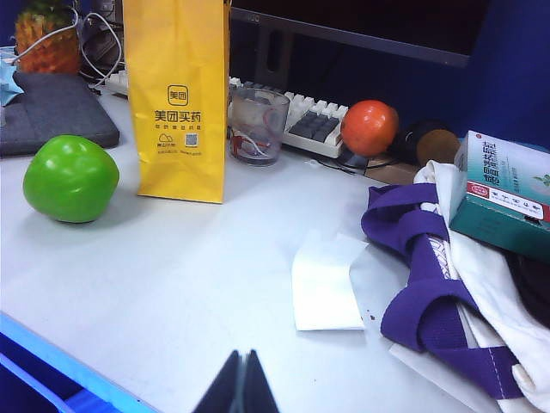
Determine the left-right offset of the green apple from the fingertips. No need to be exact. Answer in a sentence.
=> It's 18 centimetres to the left.
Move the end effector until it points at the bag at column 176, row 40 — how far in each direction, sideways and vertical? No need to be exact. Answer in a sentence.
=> Move 9 centimetres to the left and 2 centimetres up to align with the bag at column 176, row 40.
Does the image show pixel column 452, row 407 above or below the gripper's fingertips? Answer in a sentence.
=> Pixel column 452, row 407 appears below the gripper's fingertips in the image.
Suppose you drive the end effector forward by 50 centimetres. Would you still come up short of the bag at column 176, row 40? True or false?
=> False
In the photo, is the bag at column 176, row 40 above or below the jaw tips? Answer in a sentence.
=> In the photo, the bag at column 176, row 40 is above the jaw tips.
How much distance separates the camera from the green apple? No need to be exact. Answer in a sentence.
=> The green apple sits about 35 centimetres away.
